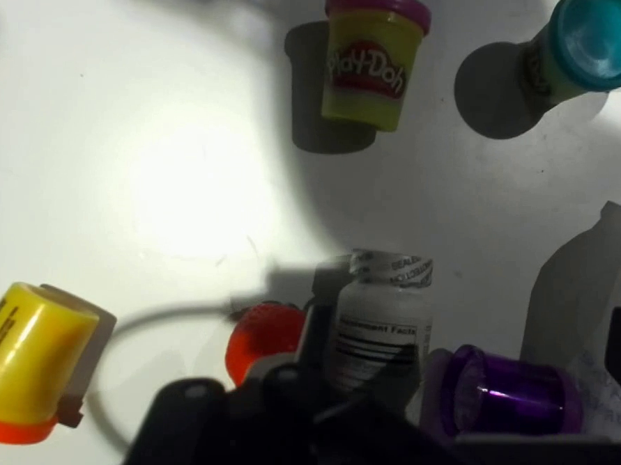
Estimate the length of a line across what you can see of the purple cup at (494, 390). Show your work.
Physical size ≈ 6.7 cm
Endpoints: (440, 391), (575, 389)
Size in the image = √((575 − 440)² + (391 − 389)²) = 135 px
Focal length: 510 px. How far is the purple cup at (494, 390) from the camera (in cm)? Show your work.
Distance = focal length × physical size / size in the image = 510 × 6.7 / 135 = 25.3 cm
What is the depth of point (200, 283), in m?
0.258
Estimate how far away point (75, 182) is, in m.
0.246
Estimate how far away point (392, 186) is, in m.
0.272
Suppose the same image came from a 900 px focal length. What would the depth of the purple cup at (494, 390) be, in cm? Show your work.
Distance = focal length × physical size / size in the image = 900 × 6.7 / 135 = 44.7 cm
